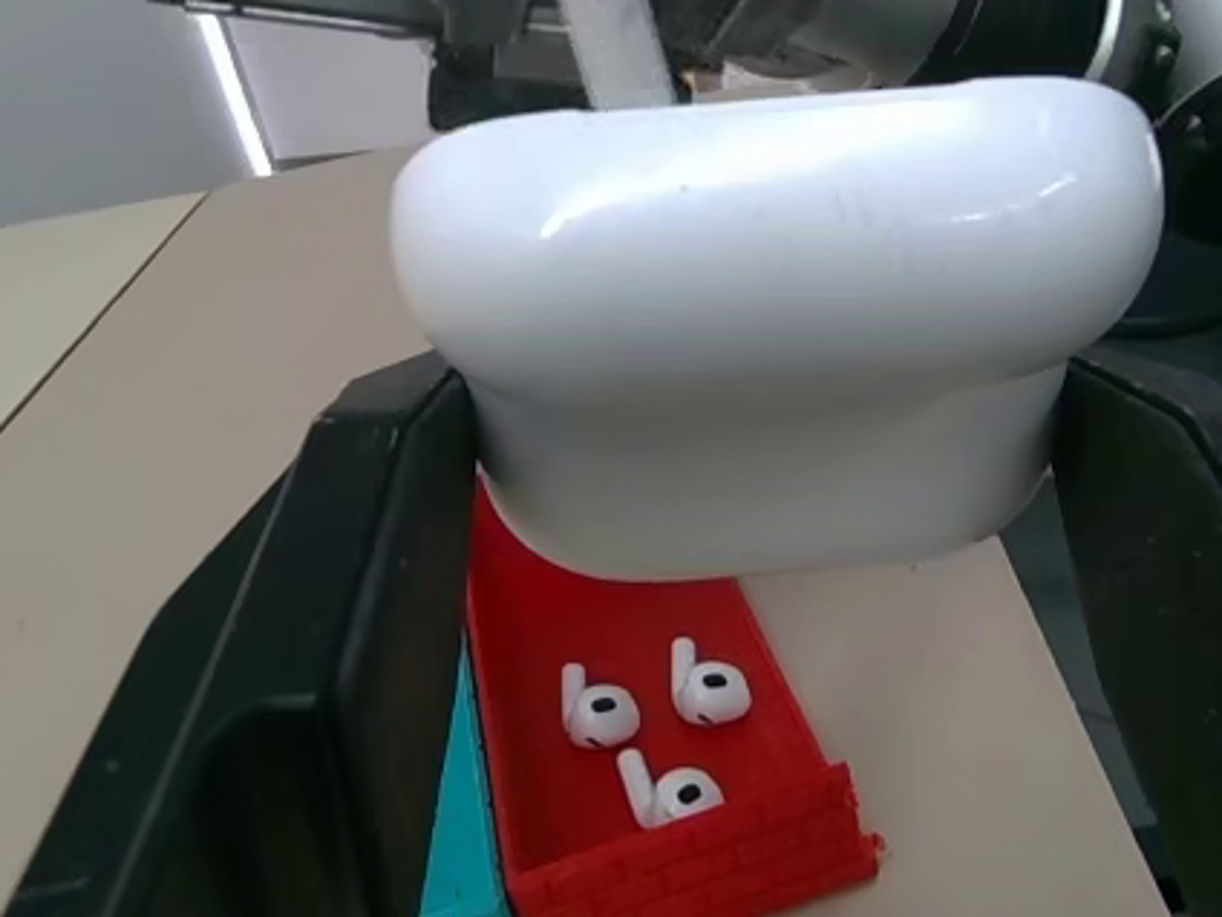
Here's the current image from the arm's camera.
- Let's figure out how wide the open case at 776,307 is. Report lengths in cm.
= 4.9
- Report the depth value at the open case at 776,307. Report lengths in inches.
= 3.1
